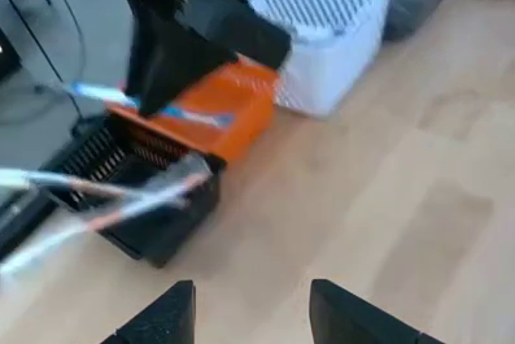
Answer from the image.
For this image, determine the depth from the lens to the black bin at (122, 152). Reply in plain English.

The black bin at (122, 152) has a depth from the camera of 44.8 centimeters.

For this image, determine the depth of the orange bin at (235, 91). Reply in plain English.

The orange bin at (235, 91) has a depth from the camera of 44.9 centimeters.

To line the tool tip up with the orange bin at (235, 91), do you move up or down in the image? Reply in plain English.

To line up on the orange bin at (235, 91), the camera view shows the gripper should go up.

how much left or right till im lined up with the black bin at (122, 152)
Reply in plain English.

I need to move sideways to line up with the black bin at (122, 152), and the move is 10.6 centimeters to the left.

